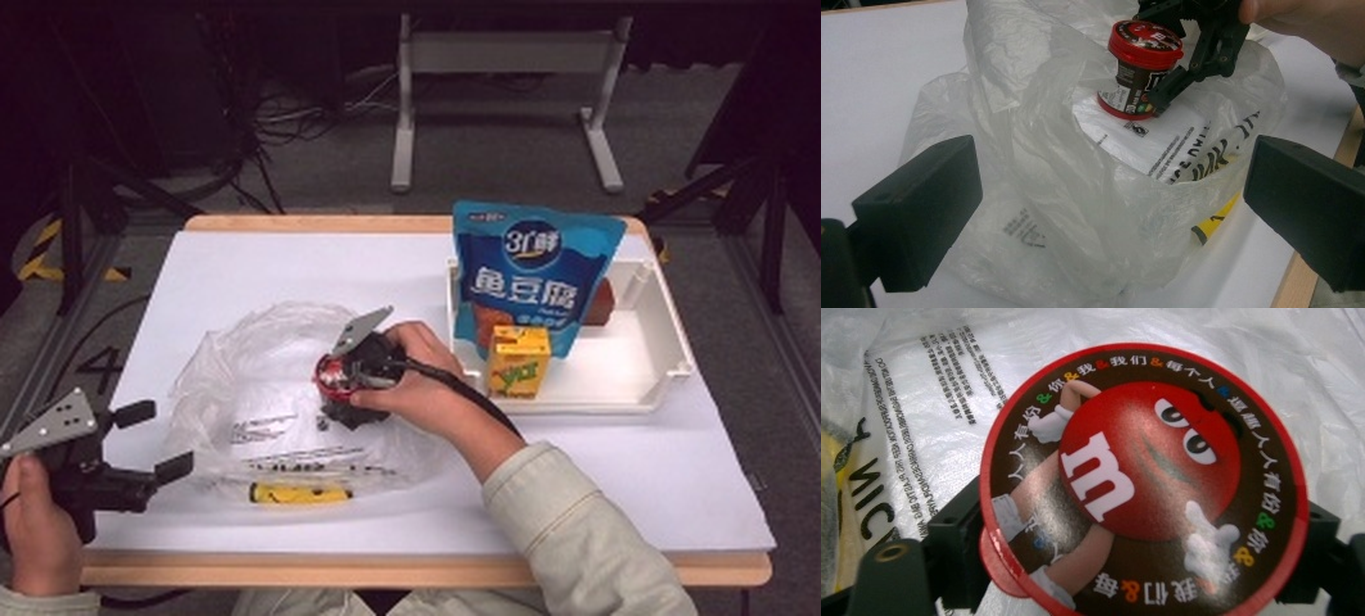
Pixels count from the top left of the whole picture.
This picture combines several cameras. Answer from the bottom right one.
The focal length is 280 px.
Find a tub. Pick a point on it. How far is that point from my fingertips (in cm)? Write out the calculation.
Where the fingertips would meet: pixel (1115, 478), depth ~ 11.2 cm
Tub: pixel (1141, 475), depth ~ 4.7 cm
Ahead = object depth - fingertip depth = 4.7 - 11.2 = -6.5 cm
Right of the fingertips ~ 0.0 cm
Down from the fingertips ~ -0.4 cm
Distance = sqrt(ahead**2 + right**2 + down**2) = sqrt((-6.5)**2 + 0.0**2 + (-0.4)**2) = 6.5 cm
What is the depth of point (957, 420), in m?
0.144
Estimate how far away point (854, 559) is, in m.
0.106
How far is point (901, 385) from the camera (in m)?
0.152
